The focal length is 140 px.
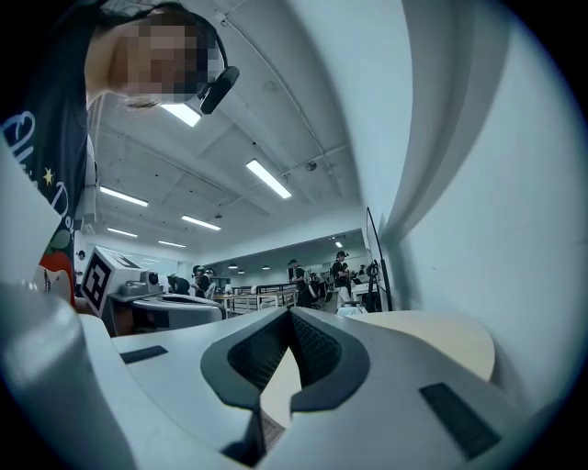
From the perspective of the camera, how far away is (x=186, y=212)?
4140mm

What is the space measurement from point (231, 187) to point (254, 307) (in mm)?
3767

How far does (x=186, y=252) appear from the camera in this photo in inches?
212.61

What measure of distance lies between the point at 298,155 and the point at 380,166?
1.960 metres

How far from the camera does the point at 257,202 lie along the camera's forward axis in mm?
4005

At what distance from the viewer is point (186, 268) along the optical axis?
17.290 ft

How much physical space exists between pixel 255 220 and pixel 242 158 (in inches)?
100.49

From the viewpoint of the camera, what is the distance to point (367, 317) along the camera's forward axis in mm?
854

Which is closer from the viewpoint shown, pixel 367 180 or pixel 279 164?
pixel 367 180

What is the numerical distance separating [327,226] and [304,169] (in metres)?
1.649

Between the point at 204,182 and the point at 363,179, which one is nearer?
the point at 363,179

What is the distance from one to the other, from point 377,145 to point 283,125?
1.739 meters

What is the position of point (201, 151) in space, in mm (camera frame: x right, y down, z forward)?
(-1780, -1642, 2146)

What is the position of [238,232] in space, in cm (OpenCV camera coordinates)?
(-212.5, -15.6, 510.6)

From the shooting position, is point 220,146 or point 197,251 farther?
point 197,251

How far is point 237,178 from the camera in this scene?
118.79 inches

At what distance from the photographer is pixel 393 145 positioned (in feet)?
1.775

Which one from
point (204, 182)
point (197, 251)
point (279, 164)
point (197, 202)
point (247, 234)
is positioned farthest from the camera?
point (197, 251)

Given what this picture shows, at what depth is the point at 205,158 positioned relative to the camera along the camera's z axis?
2.304 meters

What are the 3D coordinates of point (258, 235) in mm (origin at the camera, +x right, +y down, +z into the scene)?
(-1213, -45, 4686)

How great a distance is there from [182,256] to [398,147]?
24.187 ft

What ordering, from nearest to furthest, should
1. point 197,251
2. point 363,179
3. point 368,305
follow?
point 368,305 → point 363,179 → point 197,251

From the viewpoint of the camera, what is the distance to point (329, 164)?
8.058ft
